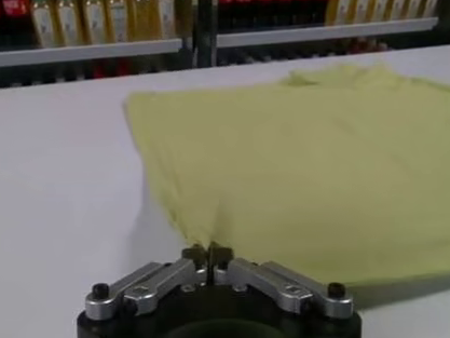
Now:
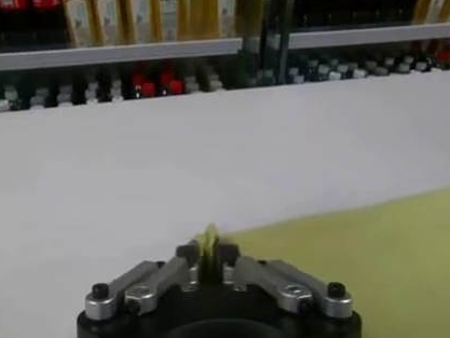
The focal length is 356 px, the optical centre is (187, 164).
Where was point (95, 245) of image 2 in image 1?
[36, 153]
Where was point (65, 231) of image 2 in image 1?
[20, 148]
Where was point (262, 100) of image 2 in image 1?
[163, 80]
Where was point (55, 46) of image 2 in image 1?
[26, 48]
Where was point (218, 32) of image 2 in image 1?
[161, 34]
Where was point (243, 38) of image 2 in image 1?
[182, 39]
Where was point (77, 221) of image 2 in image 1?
[27, 144]
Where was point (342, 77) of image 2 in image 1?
hidden
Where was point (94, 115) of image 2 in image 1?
[46, 91]
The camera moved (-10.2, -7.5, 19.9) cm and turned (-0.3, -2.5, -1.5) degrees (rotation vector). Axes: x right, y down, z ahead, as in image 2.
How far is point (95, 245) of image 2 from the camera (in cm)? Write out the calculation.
Same point in image 1: (36, 153)
Lens distortion: small
Corrected for the turn = (36, 153) rotated by (0.3, 2.5, 1.5) degrees = (54, 148)
Shift in y = 148 − 245 = -97 px
Pixels from centre = 148 − 164 = -16 px
Depth = (focal length × move down − pixels from centre × move ahead) / shift = (356 × (-7.5) − (-16) × 19.9) / (-97) = (-2670 − (-318.4)) / (-97) = -2351.6 / (-97) = 24.2 cm
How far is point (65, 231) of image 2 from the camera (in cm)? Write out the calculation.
Same point in image 1: (20, 148)
Lens distortion: small
Corrected for the turn = (20, 148) rotated by (0.3, 2.5, 1.5) degrees = (39, 142)
Shift in y = 142 − 231 = -89 px
Pixels from centre = 142 − 164 = -22 px
Depth = (focal length × move down − pixels from centre × move ahead) / shift = (356 × (-7.5) − (-22) × 19.9) / (-89) = (-2670 − (-437.8)) / (-89) = -2232.2 / (-89) = 25.1 cm
